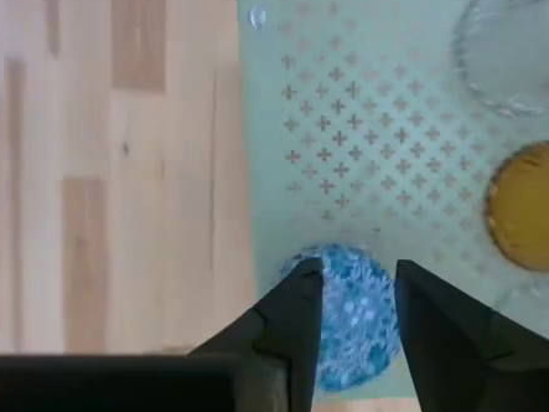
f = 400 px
**Question:** Does the blue holder located at (343, 317) appear deeper in the image than the spot at pixel (9, 188)?
(A) No
(B) Yes
**Answer:** A

**Question:** Give me the depth of the spot at pixel (175, 184).
(A) 26.1 inches
(B) 14.2 inches
(C) 4.2 inches
(D) 7.7 inches
**Answer:** B

**Question:** In this picture, how far from the camera is the spot at pixel (259, 226)?
(A) 8.0 inches
(B) 13.9 inches
**Answer:** A

